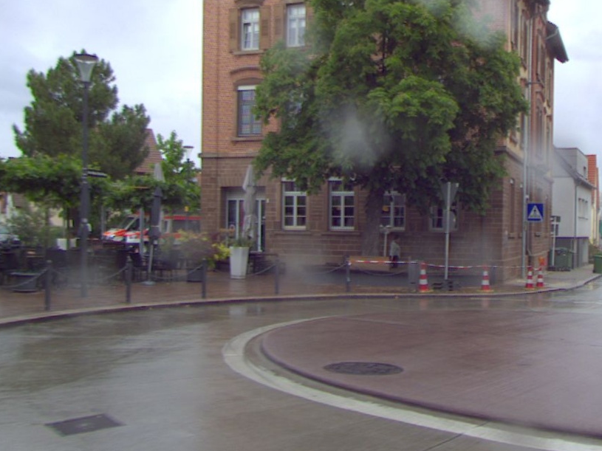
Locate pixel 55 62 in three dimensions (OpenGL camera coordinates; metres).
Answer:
(-15.47, 9.98, -48.25)

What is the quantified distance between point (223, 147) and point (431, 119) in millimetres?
13495

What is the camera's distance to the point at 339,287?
18120mm

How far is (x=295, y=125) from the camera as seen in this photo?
931 inches

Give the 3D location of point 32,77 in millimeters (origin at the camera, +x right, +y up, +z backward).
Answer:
(-17009, 9123, -48728)

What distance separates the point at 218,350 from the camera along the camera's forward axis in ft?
26.8

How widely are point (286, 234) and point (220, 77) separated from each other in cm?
716

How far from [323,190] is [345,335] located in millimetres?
20993

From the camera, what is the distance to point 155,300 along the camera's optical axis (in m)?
14.8

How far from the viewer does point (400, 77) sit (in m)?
20.1

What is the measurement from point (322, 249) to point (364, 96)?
11.0 metres

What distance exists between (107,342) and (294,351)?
8.69 feet

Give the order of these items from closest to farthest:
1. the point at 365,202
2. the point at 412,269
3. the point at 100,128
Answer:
the point at 412,269, the point at 365,202, the point at 100,128

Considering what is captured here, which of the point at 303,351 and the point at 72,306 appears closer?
the point at 303,351

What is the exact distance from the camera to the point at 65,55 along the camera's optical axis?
50.2m

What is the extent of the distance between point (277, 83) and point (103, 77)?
28890 millimetres

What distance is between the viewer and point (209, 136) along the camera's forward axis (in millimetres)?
32100

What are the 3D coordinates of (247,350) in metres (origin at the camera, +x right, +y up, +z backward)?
(-0.58, -1.33, -8.16)

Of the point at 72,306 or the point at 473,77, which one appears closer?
the point at 72,306

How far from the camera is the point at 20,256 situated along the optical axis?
55.4 ft

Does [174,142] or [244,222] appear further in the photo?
[174,142]

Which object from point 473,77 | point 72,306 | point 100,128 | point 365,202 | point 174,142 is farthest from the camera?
point 100,128

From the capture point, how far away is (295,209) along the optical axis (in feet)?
100
